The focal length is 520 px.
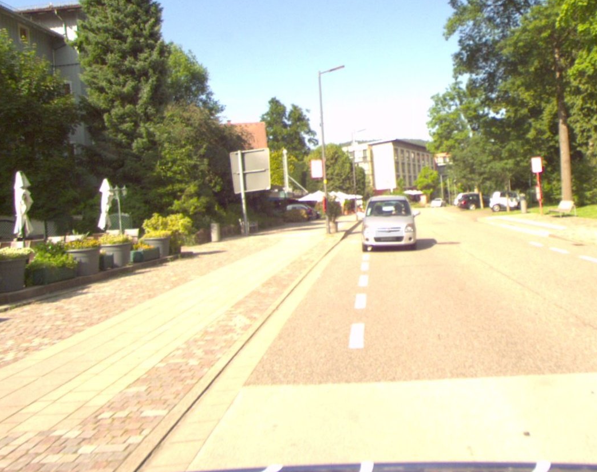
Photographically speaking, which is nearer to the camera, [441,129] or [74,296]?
[74,296]

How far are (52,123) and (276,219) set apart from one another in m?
16.9

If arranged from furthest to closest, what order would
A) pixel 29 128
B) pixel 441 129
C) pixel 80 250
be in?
1. pixel 441 129
2. pixel 29 128
3. pixel 80 250

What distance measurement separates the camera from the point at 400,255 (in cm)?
1451

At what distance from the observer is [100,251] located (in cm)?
1354

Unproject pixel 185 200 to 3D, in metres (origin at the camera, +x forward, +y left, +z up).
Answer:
(21.87, 4.35, 1.52)

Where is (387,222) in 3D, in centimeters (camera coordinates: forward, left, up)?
(1557, -282, 43)

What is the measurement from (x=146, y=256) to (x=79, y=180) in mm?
10169

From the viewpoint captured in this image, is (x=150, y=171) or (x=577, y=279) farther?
(x=150, y=171)

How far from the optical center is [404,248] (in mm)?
16511

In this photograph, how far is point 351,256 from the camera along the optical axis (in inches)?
594

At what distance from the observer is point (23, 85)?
22012 mm

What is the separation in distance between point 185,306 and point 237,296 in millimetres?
1047

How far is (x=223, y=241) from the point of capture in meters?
23.9

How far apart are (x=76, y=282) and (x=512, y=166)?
28.4 m

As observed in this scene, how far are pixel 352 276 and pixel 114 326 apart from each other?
496 cm

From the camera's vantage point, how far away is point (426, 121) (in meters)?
75.3

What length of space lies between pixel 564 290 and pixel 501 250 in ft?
20.8

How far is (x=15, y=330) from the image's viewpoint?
853 centimetres

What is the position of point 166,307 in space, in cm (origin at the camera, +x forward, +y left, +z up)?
(933, 212, -119)

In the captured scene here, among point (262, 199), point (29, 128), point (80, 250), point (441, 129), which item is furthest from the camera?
point (441, 129)

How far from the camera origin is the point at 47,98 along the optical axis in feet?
75.7

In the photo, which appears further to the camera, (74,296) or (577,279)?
(74,296)
